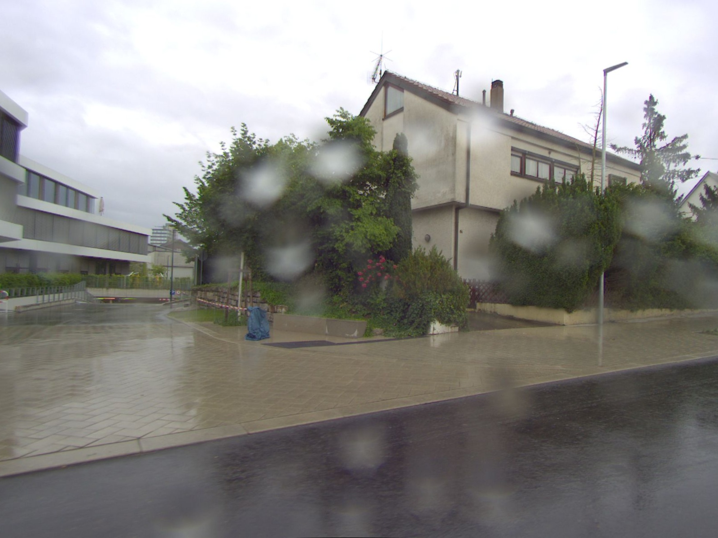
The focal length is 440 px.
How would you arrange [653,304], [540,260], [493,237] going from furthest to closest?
[653,304]
[493,237]
[540,260]

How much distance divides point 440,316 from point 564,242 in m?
5.10

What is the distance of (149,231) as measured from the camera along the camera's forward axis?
2831 inches

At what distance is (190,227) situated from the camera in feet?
78.7

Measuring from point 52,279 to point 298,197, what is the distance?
3748cm

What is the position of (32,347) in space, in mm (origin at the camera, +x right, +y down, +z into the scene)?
(-6314, 1454, 8436)

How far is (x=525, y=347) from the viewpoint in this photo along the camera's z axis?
13995 mm

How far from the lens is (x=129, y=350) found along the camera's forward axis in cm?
810

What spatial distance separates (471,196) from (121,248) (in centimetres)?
6289

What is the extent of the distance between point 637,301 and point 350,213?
11.1 meters

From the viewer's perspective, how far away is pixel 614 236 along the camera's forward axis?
46.2 ft

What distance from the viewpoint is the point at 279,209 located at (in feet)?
56.0

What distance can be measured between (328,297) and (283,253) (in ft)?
13.6

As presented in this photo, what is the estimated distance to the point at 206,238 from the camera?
81.2 feet

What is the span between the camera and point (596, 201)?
13445mm

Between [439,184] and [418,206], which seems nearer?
[439,184]

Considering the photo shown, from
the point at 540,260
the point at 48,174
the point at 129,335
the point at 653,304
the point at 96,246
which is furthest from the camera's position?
the point at 96,246

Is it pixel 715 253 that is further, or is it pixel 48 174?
pixel 48 174

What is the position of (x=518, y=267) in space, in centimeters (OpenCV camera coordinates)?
(511, -3, 1428)

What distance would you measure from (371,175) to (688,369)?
1385cm

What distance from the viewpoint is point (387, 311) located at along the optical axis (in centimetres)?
1171

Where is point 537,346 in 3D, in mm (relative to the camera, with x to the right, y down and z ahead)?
(5559, 2333, 13820)

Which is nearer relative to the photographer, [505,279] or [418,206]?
[505,279]
